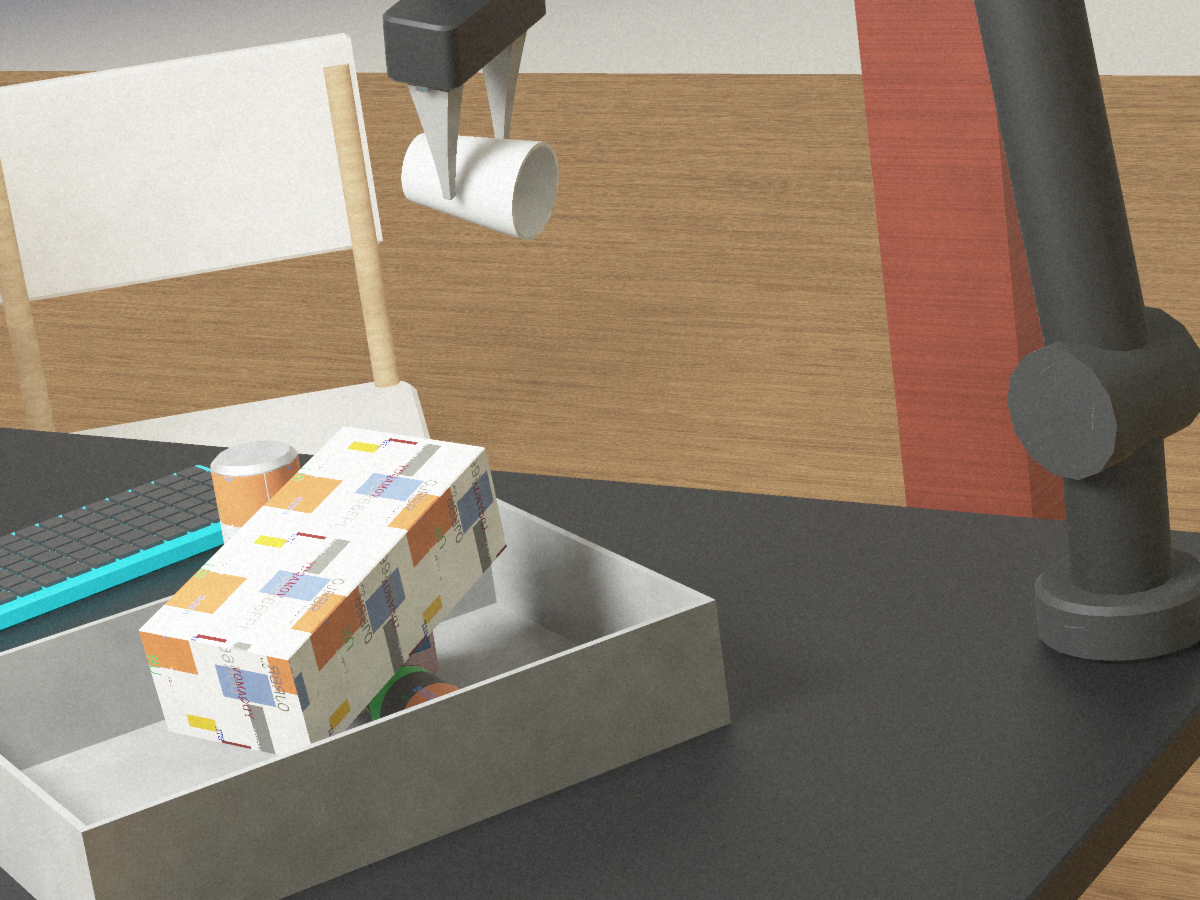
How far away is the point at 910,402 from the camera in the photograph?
290.7 cm

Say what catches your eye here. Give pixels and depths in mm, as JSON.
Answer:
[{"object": "box", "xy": [325, 591], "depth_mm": 1608}]

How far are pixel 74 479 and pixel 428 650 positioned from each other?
55.2 cm

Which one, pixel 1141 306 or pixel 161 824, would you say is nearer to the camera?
pixel 161 824

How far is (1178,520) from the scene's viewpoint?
3.901 metres

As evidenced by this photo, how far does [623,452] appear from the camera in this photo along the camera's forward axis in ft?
14.524

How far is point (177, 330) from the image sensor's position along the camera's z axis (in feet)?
17.520

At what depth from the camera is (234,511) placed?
1.820 m

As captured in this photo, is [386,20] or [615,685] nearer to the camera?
[615,685]

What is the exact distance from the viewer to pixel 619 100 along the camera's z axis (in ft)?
21.617

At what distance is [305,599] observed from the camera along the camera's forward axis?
1.605 m

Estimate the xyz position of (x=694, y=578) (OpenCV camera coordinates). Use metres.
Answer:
(0.059, 0.081, 1.909)

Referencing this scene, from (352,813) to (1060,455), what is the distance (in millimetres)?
440

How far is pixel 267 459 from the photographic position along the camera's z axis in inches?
71.55

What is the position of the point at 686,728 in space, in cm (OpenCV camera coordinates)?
(4.8, 15.4, 168.4)

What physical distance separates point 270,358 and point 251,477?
3320 millimetres

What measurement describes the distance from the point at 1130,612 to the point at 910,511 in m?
0.298
